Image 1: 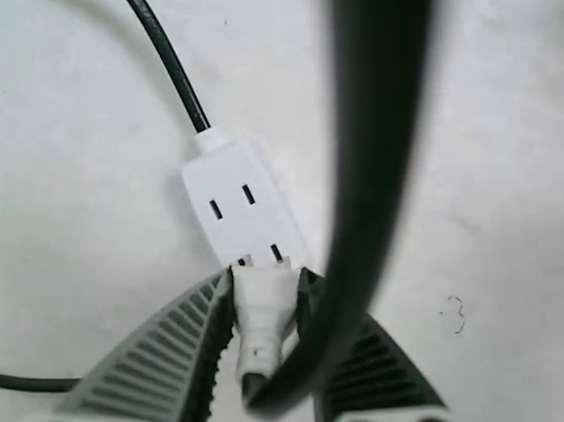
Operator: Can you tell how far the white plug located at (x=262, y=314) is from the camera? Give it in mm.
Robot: 117 millimetres
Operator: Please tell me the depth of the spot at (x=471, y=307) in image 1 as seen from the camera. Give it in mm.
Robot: 155 millimetres
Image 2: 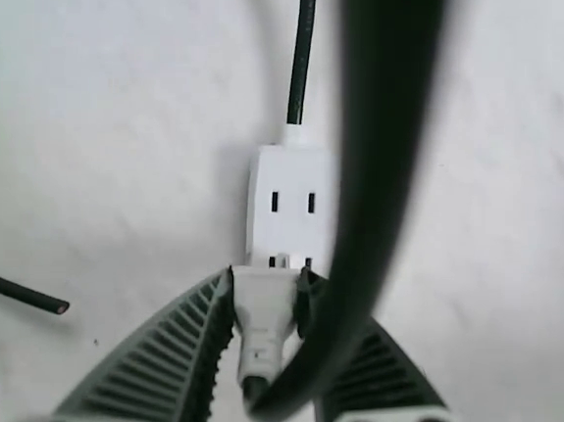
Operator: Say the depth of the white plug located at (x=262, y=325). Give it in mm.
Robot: 114 millimetres
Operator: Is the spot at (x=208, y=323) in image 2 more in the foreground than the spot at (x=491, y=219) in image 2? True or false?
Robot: true
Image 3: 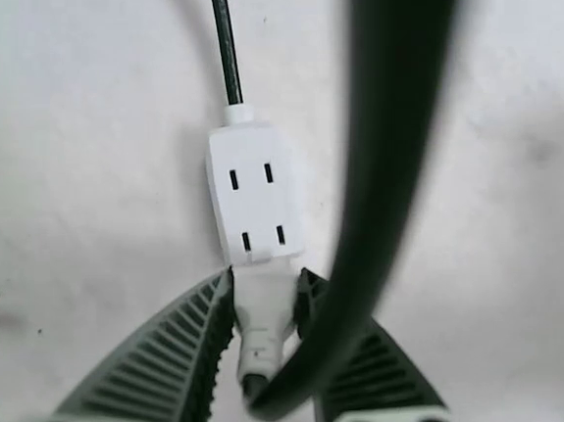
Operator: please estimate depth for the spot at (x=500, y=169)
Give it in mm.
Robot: 168 millimetres
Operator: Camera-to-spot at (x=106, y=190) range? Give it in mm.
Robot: 169 millimetres
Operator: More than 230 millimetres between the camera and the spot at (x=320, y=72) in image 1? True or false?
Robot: false
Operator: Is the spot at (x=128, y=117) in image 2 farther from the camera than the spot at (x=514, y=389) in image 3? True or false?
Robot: false
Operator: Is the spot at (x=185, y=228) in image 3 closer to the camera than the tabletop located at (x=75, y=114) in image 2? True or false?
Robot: false
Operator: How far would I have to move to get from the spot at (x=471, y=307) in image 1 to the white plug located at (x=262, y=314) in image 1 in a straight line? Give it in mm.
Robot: 79 millimetres
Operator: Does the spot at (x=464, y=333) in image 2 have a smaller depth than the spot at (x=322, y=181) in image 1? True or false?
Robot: false
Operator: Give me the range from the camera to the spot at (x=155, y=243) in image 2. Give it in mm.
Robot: 160 millimetres
